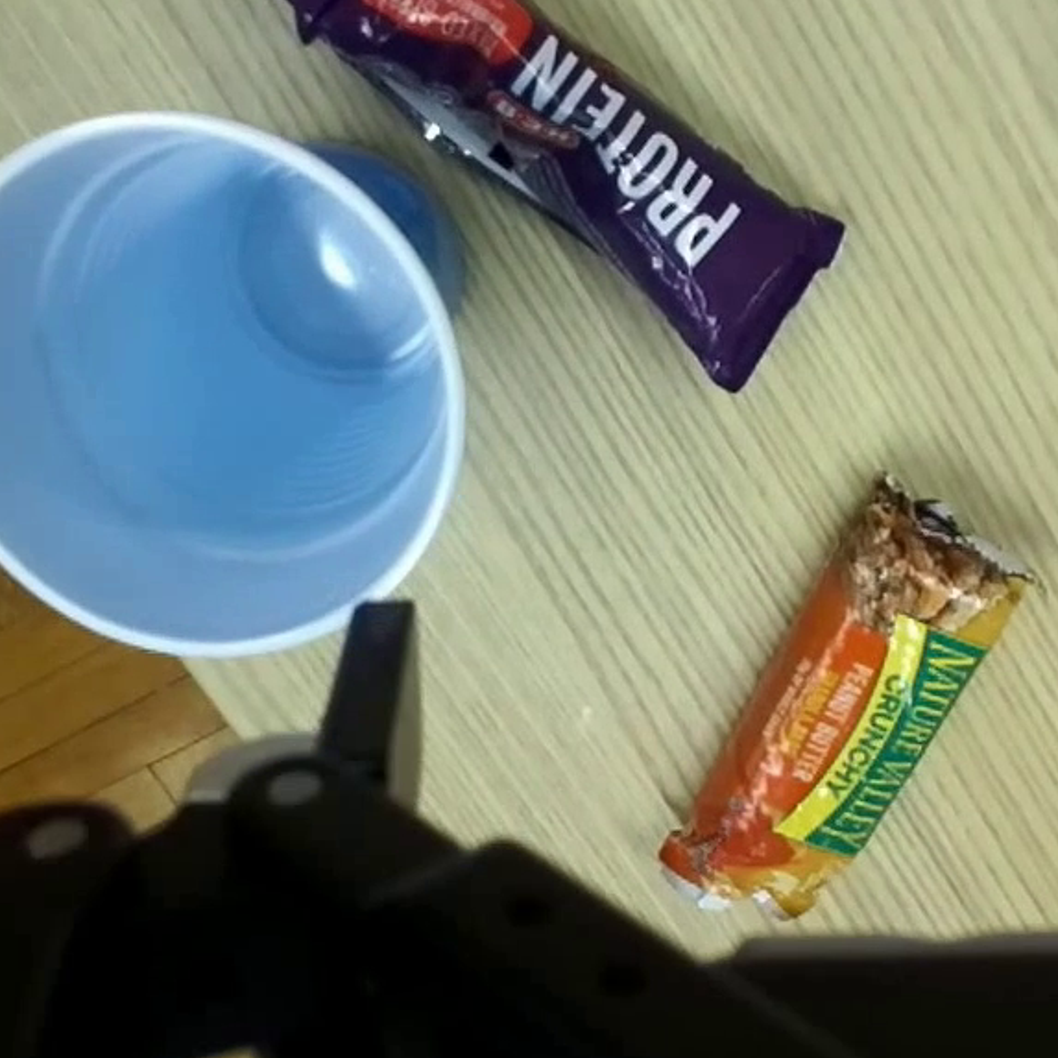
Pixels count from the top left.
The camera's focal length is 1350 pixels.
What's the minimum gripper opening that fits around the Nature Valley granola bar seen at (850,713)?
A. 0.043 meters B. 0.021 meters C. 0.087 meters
A
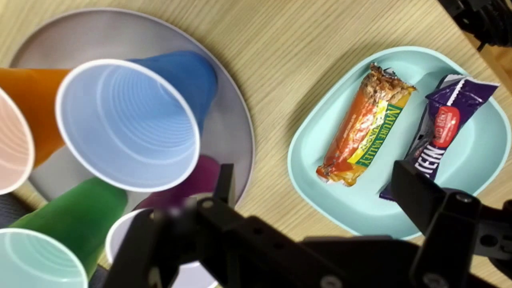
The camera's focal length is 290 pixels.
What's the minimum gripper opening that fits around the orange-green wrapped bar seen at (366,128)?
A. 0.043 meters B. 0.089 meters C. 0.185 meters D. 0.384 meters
A
